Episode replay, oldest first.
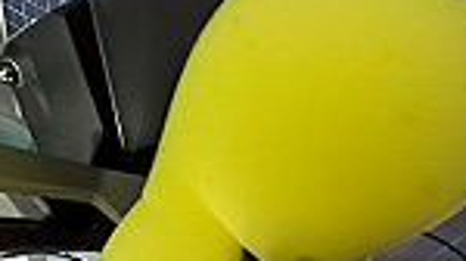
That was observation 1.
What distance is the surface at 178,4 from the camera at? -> 323 millimetres
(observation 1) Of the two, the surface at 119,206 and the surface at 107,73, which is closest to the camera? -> the surface at 119,206
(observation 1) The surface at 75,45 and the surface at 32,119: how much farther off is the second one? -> 111 millimetres
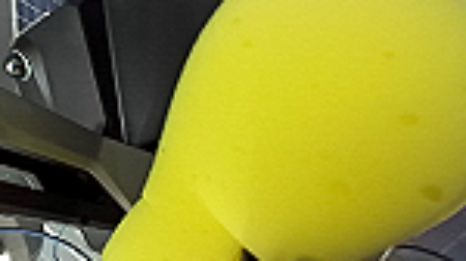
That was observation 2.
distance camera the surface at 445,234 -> 611 millimetres
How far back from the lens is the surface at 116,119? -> 417 millimetres
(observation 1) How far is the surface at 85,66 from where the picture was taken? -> 393 millimetres
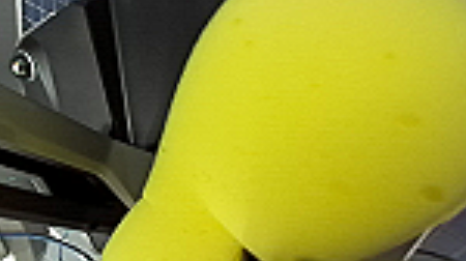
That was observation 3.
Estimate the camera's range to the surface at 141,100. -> 404 millimetres
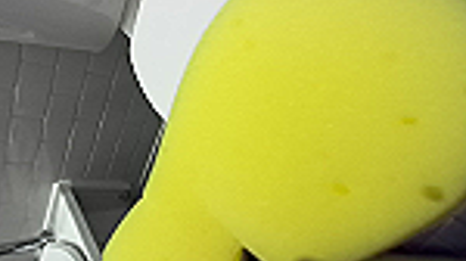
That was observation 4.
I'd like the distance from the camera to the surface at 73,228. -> 772 millimetres
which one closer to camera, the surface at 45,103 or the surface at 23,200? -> the surface at 45,103
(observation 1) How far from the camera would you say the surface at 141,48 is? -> 370 millimetres
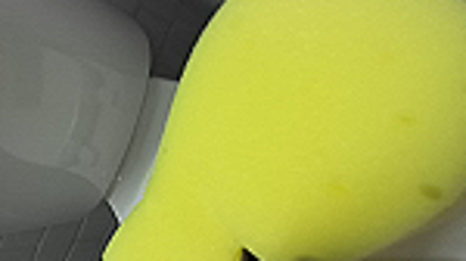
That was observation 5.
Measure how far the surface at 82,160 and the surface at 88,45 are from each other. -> 151 millimetres
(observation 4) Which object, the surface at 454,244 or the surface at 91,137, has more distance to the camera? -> the surface at 91,137
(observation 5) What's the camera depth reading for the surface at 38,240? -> 572 millimetres
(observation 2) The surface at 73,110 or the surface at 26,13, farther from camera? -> the surface at 26,13
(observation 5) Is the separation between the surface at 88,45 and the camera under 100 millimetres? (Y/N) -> N
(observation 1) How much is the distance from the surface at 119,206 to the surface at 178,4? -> 238 millimetres
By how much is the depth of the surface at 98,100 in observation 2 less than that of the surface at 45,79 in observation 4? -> 289 millimetres
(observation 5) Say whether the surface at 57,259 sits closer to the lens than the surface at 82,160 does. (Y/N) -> N
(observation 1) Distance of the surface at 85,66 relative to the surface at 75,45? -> 32 millimetres
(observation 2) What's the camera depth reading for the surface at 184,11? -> 341 millimetres
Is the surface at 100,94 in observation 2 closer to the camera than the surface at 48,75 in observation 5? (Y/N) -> N
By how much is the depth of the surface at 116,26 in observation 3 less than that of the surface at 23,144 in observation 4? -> 330 millimetres
